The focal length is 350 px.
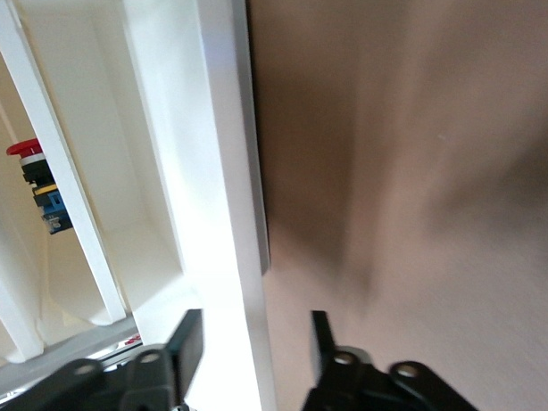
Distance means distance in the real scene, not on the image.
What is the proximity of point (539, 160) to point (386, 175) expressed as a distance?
74 mm

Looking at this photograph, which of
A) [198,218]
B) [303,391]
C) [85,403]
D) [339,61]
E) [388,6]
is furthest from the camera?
[303,391]

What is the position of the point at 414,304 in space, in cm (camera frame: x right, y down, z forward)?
(8.0, 5.7, 19.5)

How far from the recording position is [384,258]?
0.680 ft

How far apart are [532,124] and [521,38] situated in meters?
0.029

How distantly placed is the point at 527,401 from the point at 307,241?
0.169m

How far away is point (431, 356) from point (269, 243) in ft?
0.632

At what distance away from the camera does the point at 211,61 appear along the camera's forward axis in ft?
0.608

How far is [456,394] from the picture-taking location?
95 millimetres

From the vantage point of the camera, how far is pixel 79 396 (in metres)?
0.099

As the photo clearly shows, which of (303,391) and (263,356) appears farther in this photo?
(303,391)

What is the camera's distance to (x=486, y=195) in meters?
0.141

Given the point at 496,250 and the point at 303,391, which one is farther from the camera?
the point at 303,391

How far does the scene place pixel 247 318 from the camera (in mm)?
241

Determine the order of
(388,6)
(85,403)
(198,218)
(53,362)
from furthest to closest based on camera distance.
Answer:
1. (53,362)
2. (198,218)
3. (388,6)
4. (85,403)

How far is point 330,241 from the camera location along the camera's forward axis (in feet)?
0.835

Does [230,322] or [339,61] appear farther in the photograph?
[230,322]

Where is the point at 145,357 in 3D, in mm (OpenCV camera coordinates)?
(-43, 52, 116)

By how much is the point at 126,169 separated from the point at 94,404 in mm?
495

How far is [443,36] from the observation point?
13.9 centimetres

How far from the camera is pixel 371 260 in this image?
21.8cm

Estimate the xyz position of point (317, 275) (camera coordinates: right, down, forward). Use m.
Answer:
(0.036, 0.059, 0.287)

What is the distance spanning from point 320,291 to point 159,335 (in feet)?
0.568
